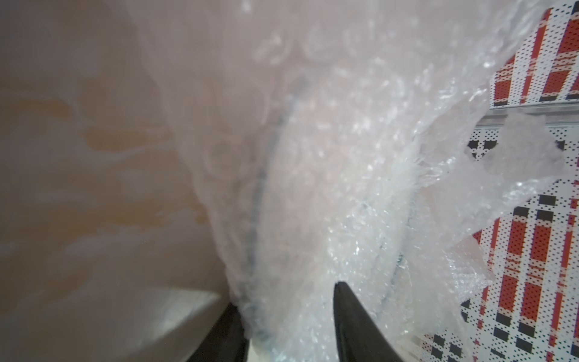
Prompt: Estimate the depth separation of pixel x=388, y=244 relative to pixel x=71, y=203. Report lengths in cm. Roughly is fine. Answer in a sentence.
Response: That's about 13 centimetres.

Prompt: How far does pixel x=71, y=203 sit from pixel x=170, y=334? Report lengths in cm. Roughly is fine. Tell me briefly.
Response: Just about 5 centimetres.

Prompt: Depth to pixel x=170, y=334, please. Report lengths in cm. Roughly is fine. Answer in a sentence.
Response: That's 7 centimetres.

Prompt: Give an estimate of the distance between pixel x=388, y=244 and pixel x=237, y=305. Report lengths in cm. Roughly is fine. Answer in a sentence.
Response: I get 15 centimetres.

